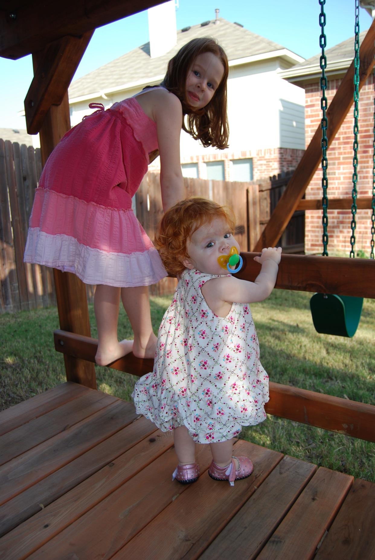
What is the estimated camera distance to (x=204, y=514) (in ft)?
5.35

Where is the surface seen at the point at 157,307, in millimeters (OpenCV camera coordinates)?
(-408, 369, 6102)

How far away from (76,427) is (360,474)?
144cm

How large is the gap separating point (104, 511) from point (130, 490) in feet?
0.46

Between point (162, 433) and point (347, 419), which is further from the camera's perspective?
point (162, 433)

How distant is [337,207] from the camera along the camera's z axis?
5.70 metres

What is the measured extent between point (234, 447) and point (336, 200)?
4275 mm

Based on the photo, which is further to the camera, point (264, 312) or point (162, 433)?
point (264, 312)

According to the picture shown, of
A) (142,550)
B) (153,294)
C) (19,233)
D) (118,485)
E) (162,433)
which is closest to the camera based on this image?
(142,550)

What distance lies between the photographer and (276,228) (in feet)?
16.7

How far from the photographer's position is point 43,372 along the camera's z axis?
3639mm

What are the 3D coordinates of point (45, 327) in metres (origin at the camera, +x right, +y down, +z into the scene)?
(-1.55, 0.51, 4.95)

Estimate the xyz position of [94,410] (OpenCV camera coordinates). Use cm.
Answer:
(-50, 71, 247)

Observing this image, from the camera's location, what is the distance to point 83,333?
9.18 feet

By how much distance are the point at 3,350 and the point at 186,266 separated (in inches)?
119

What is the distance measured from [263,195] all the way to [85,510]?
26.0 ft

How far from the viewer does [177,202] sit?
1.82m

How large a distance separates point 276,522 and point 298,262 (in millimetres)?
930

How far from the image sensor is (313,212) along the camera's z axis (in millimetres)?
9062

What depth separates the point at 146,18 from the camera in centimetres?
1505

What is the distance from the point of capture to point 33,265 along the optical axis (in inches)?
226

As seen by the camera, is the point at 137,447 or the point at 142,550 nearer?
the point at 142,550

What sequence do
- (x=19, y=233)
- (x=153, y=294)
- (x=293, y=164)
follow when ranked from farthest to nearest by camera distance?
1. (x=293, y=164)
2. (x=153, y=294)
3. (x=19, y=233)
